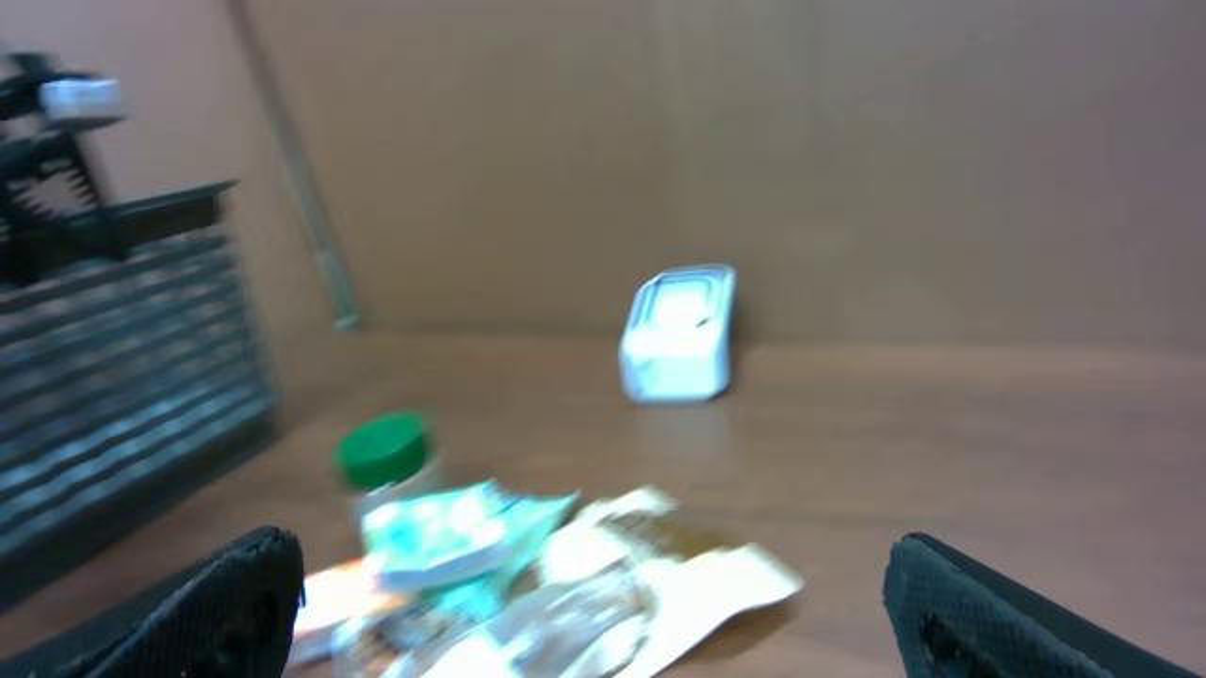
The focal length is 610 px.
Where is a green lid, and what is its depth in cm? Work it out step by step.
Pixel: (383, 449)
Edge pixels: (339, 466), (425, 437)
Size in pixels = √((425 - 339)² + (466 - 437)²) = 91 px
Physical size ≈ 6.0 cm
Distance = focal length · physical size / size in pixels = 610 · 6.0 / 91 = 40.2 cm
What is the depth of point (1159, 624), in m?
0.277
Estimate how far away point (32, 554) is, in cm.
49.5
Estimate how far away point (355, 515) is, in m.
0.507
